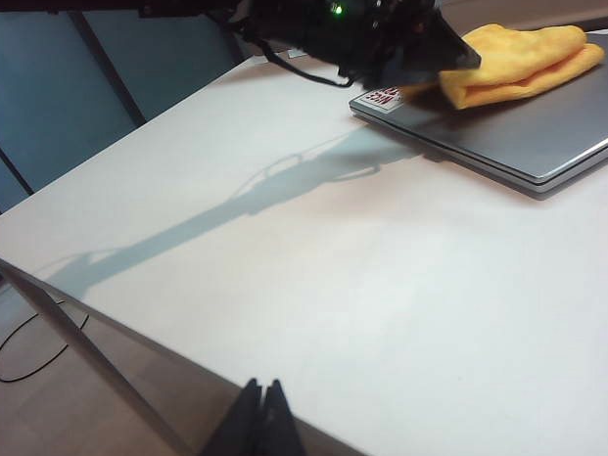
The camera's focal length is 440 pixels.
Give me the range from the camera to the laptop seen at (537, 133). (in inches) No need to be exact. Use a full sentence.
The z-distance from the camera to the laptop seen at (537, 133) is 14 in.
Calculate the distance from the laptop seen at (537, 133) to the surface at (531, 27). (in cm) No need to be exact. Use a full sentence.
The distance of the laptop seen at (537, 133) from the surface at (531, 27) is about 39 cm.
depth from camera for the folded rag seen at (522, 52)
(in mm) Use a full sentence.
In this image, the depth of the folded rag seen at (522, 52) is roughly 426 mm.
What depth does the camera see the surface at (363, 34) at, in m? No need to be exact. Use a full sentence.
Looking through the camera, the surface at (363, 34) is about 0.35 m away.
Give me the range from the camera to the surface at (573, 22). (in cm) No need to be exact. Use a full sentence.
The surface at (573, 22) has a depth from the camera of 59 cm.
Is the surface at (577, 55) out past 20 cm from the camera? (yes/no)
Yes.
